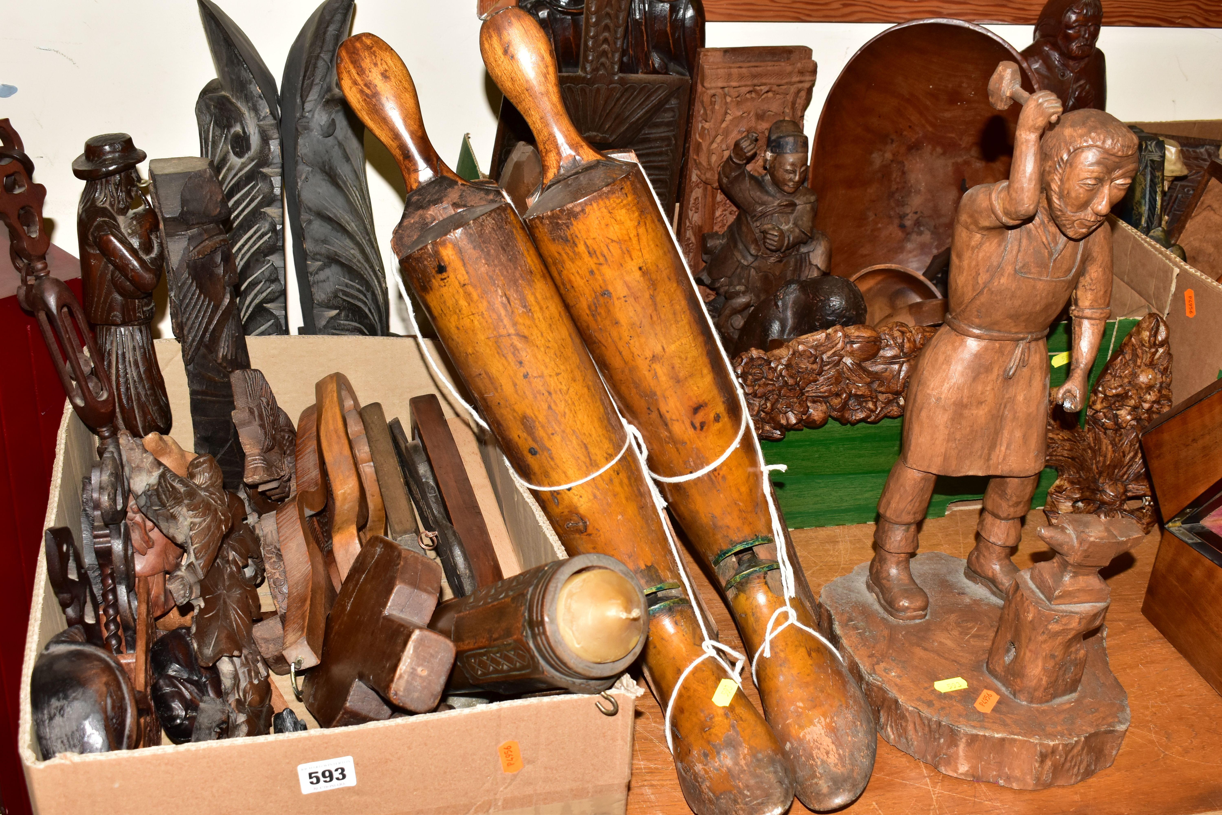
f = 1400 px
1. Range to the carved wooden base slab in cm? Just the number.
80.6
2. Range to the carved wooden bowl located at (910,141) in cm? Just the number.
112.4
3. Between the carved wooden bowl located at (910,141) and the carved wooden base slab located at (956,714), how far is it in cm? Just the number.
50.5
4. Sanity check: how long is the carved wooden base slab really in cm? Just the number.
19.6
